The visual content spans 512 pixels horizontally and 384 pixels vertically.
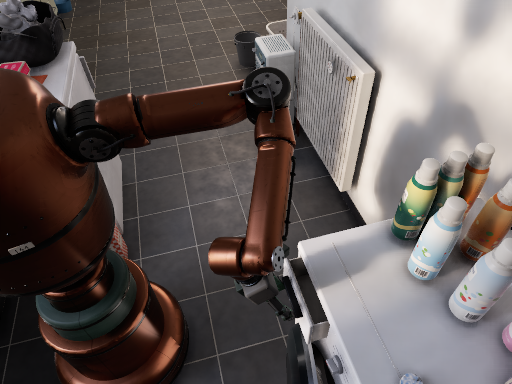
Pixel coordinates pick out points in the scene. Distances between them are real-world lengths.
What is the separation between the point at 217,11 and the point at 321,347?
4.14 meters

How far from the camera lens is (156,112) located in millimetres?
761

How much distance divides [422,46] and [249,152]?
143.3cm

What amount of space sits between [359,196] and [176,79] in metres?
2.03

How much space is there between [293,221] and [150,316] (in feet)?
3.31

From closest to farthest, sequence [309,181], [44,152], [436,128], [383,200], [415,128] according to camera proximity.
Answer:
[44,152] < [436,128] < [415,128] < [383,200] < [309,181]

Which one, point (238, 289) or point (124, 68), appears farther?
point (124, 68)

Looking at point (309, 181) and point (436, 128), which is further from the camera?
point (309, 181)

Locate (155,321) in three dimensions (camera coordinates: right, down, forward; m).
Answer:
(-0.377, 0.486, 1.391)

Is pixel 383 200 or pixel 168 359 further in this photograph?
pixel 383 200

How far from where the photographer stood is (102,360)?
1.24 metres

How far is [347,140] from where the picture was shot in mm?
1766

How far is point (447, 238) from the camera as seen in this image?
2.459 ft

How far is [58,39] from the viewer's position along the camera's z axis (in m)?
1.75

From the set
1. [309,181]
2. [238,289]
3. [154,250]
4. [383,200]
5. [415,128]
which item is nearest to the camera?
[238,289]

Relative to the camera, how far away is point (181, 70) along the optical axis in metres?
3.35

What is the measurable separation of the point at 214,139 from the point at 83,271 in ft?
5.92

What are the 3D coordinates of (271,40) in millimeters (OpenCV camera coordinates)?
(102, -999, 2443)

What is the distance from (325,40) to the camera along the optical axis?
1769 mm

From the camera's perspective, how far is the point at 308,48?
6.549 feet

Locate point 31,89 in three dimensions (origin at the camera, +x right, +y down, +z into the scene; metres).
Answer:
(-0.449, -0.205, 0.741)

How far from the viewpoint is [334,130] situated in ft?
6.17

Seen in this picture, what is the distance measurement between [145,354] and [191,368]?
281mm
